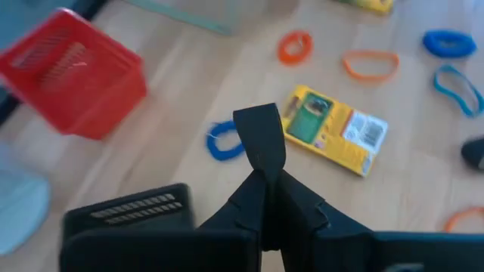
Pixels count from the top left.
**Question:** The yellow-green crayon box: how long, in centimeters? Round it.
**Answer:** approx. 11 centimeters

